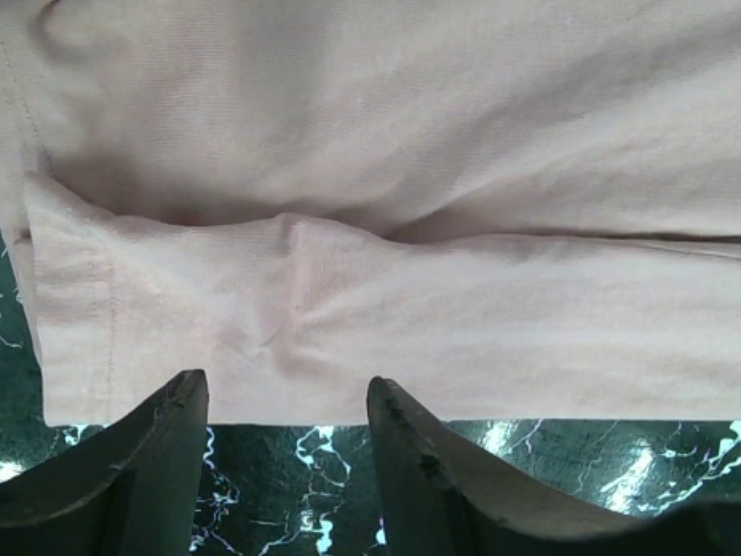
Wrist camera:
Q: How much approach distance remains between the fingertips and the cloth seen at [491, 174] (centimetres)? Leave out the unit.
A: 8.5
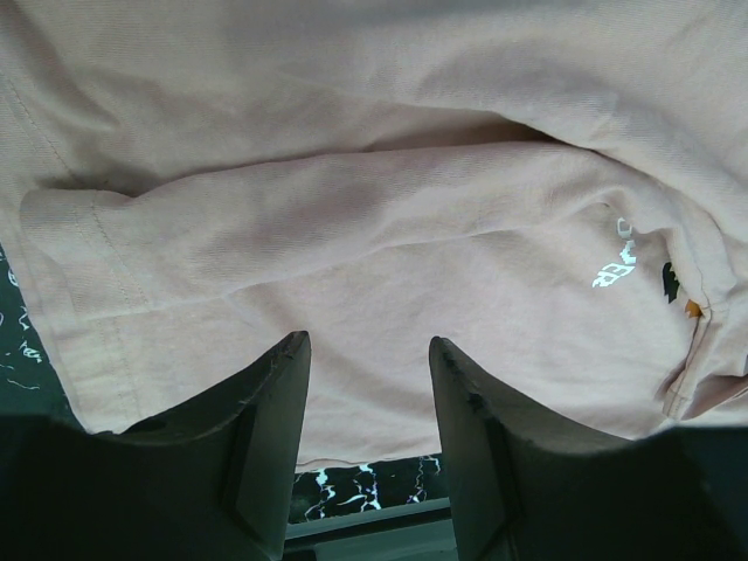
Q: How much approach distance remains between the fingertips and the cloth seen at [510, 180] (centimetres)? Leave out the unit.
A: 6.8
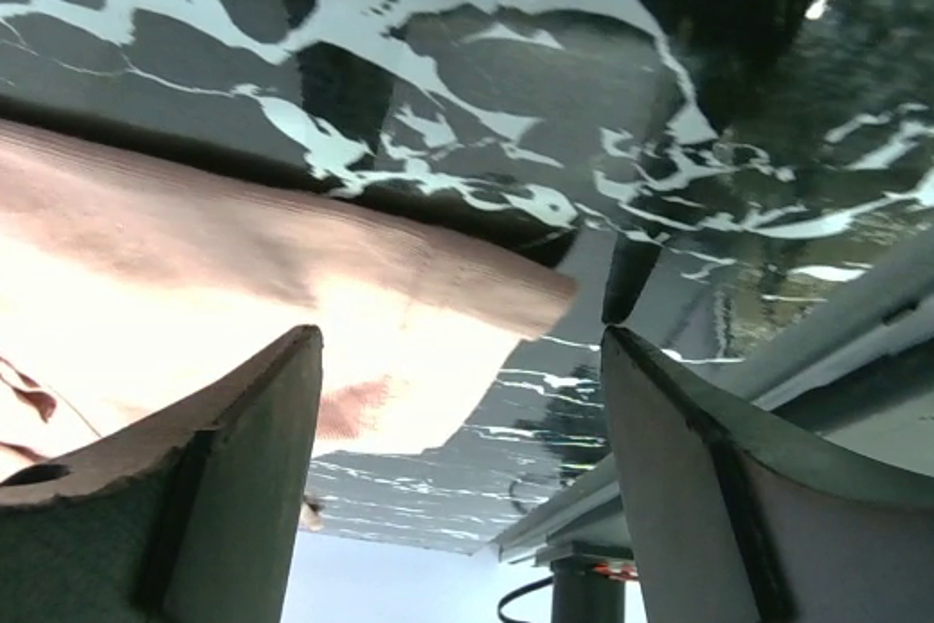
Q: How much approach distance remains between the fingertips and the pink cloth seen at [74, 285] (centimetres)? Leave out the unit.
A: 0.8
